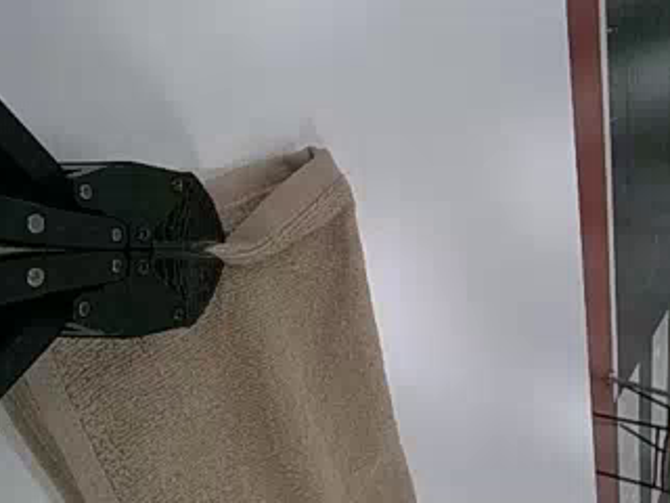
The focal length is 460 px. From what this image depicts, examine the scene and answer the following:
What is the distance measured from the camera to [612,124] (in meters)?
2.657

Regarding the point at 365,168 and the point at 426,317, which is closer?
the point at 365,168

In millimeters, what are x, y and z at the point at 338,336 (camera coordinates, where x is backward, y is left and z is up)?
(-248, -2, -46)

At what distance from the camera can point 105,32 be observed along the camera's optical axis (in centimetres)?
17.5

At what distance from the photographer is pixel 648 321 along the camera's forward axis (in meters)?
3.517

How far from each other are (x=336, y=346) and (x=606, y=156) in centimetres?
299.3

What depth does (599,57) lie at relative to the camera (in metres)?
2.474

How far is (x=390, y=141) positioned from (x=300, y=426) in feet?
0.560

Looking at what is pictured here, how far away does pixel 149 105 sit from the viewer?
188mm

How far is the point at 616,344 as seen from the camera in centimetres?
305.9

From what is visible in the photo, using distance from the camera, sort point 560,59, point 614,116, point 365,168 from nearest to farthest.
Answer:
point 365,168 < point 560,59 < point 614,116

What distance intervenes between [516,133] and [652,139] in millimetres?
3711

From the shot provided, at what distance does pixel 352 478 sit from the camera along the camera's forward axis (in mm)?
263

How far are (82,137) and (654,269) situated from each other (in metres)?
4.325

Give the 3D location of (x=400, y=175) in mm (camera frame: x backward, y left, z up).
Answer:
(-287, -43, 49)

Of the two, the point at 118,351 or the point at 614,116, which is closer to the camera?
the point at 118,351

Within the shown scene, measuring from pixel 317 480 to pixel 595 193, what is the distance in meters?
2.859

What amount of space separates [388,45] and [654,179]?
394.9 cm

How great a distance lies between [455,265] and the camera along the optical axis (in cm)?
33.5

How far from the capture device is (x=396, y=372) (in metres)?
0.303

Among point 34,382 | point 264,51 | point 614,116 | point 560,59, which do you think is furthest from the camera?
point 614,116

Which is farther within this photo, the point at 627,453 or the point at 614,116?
the point at 627,453

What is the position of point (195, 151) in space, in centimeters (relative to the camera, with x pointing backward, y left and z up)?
(-20.2, 6.0, 4.3)
